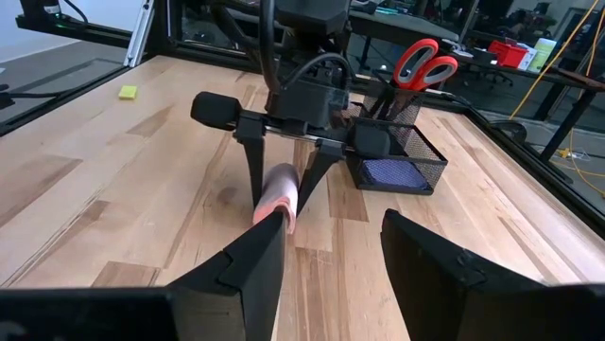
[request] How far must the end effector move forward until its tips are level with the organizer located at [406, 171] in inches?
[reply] 11 inches.
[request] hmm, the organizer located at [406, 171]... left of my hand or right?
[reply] Right.
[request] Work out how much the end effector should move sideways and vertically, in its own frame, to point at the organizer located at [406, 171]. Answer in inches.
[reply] 5 inches to the right, 3 inches down.
